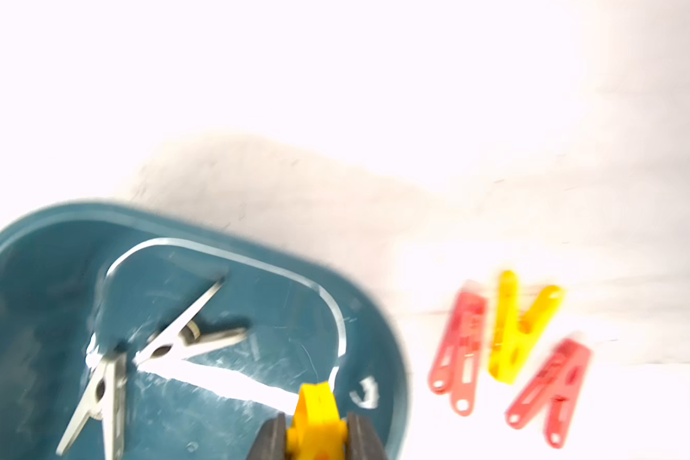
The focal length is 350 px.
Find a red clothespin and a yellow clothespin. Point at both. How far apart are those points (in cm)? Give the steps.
Red clothespin: pixel (459, 353), depth ~ 19.3 cm
Yellow clothespin: pixel (518, 333), depth ~ 18.4 cm
Gap across the image ~ 3.0 cm
Depth gap = 19.3 - 18.4 = 0.9 cm
Straight-line distance = sqrt(gap across the image**2 + depth gap**2) = sqrt(3.0**2 + 0.9**2) = 3.1 cm
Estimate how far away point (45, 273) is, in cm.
15.4
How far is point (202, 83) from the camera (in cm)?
17.7
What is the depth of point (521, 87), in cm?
18.3
